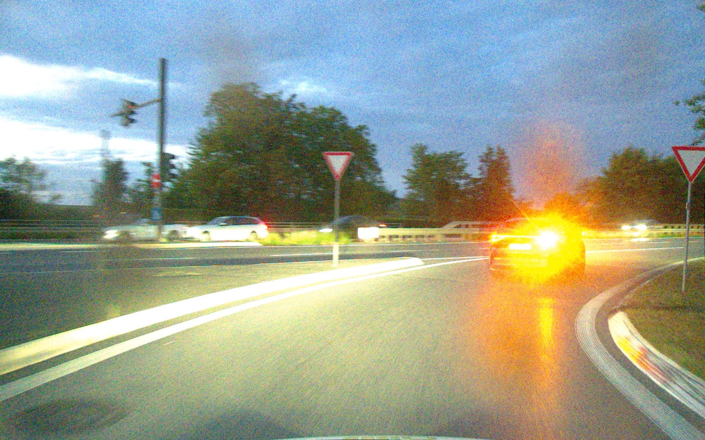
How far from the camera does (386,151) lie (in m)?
15.7

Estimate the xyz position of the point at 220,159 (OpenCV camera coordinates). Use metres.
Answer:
(-12.08, -4.79, 52.15)

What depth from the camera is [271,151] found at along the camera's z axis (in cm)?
5403

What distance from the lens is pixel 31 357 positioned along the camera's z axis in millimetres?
5753

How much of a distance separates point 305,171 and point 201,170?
33.9ft

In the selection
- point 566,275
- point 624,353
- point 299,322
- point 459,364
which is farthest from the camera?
point 566,275

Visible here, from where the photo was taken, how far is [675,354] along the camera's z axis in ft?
21.2

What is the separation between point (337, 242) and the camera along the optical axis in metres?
29.9

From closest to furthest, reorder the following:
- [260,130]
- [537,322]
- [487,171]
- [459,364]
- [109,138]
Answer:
[459,364]
[537,322]
[109,138]
[260,130]
[487,171]

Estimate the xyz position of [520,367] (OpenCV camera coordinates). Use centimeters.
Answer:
(176, 156, 642)

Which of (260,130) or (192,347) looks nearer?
(192,347)

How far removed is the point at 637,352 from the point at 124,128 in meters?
25.7

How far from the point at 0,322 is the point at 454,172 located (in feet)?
232

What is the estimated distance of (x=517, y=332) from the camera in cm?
846

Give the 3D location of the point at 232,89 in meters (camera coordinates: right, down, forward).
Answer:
(-10.76, -10.38, 50.91)

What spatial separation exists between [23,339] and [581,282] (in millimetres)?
13093

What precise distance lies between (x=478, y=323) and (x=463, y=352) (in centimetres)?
211

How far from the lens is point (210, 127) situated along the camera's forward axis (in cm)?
5807

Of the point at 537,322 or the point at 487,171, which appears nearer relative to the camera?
the point at 537,322

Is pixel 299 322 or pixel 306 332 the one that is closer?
pixel 306 332

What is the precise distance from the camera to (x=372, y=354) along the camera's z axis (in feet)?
22.3

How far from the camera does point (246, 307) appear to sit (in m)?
9.86

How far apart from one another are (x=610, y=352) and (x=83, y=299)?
7.55 meters
